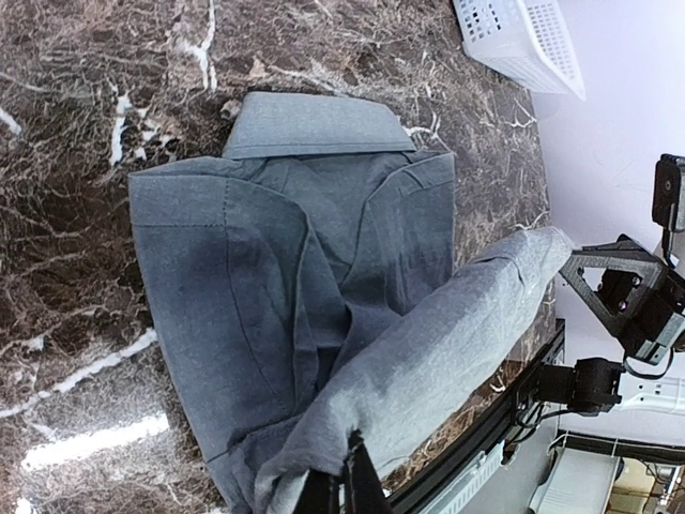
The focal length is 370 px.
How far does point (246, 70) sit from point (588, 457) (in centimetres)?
93.8

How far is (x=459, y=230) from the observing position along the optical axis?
0.365 meters

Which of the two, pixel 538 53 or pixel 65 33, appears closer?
pixel 65 33

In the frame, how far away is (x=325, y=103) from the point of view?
0.774 ft

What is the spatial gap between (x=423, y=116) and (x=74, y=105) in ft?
0.962

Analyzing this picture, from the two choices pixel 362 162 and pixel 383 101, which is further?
pixel 383 101

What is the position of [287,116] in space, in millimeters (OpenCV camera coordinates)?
(-28, -88, 214)

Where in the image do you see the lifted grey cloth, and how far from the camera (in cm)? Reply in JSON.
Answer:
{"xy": [428, 353], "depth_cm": 11.4}

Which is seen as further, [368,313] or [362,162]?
[362,162]

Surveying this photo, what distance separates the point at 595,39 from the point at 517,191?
43.2 cm

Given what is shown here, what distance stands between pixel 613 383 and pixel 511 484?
0.250 m

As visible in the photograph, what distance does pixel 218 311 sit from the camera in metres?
0.186

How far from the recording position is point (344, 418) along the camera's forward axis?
0.299 feet

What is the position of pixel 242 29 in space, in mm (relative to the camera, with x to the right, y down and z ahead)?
(-60, -150, 204)

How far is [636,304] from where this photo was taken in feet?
0.669

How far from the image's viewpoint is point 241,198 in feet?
0.629

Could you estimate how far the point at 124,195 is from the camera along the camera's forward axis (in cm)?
16.3

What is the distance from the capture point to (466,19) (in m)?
0.382
